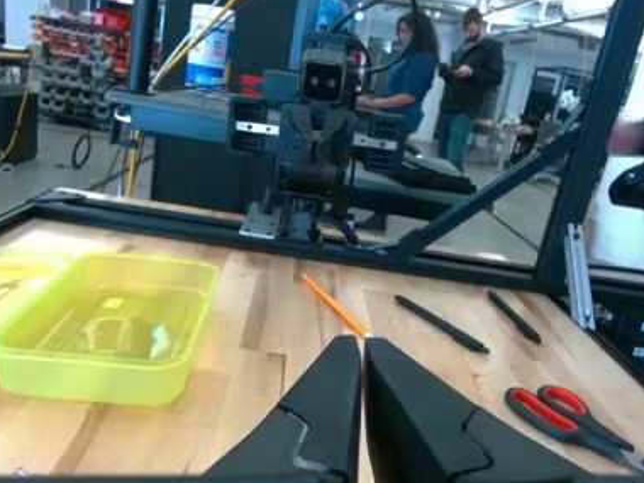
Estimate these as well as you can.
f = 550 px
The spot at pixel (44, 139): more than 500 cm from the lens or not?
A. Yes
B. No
B
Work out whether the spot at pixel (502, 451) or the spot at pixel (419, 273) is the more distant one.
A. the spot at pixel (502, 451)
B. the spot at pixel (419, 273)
B
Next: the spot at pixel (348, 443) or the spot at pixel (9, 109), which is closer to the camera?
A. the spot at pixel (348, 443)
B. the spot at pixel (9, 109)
A
